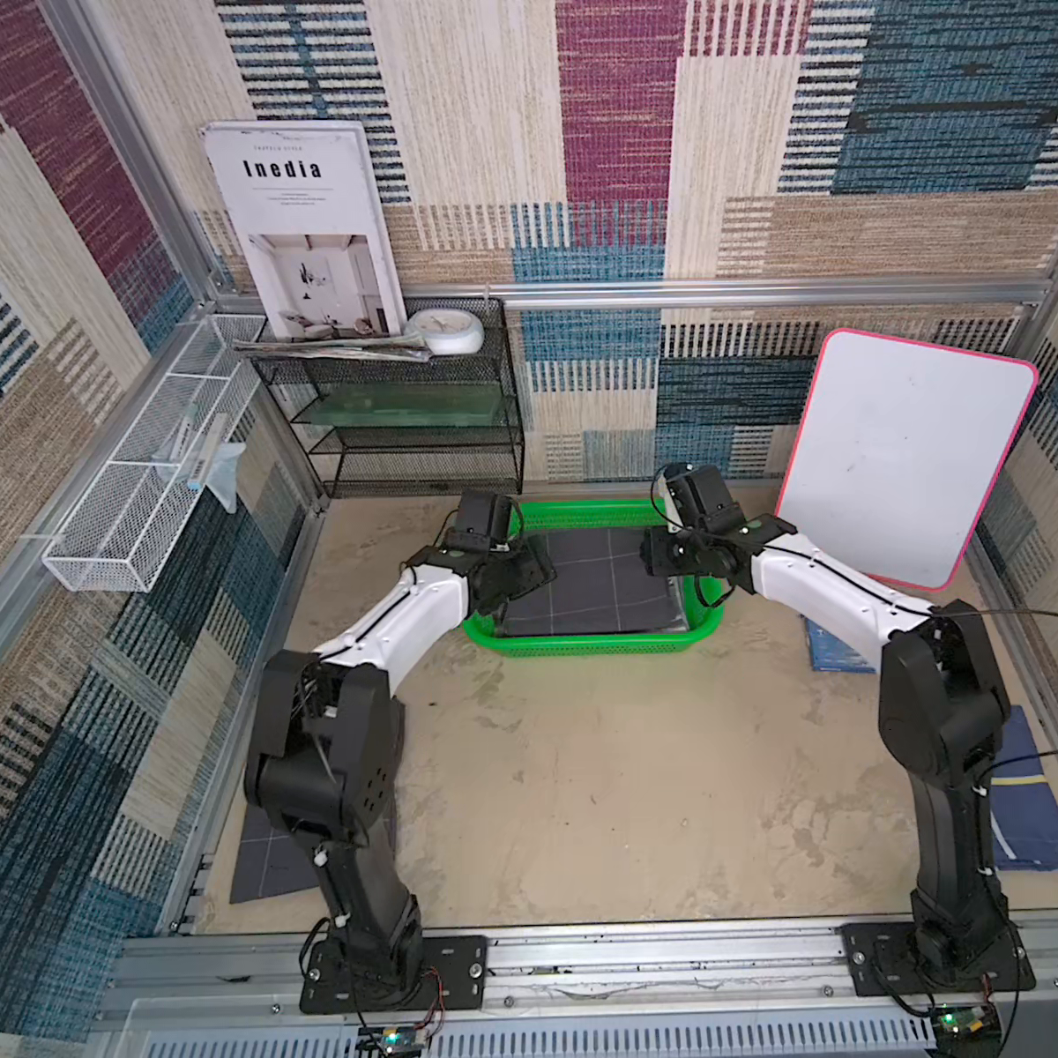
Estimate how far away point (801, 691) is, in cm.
96.5
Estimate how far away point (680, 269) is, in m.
0.951
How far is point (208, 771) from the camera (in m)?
0.935
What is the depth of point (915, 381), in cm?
90.0
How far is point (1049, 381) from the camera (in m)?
1.002
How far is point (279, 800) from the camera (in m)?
0.497
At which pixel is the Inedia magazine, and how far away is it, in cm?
(327, 271), 84.6 cm
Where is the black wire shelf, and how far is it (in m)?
(446, 425), 0.948 m
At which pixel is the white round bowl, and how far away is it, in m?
(445, 331), 0.908 m
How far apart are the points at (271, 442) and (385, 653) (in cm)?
74.8
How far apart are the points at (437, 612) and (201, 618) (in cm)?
50.4
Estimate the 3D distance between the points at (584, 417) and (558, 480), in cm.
15.3
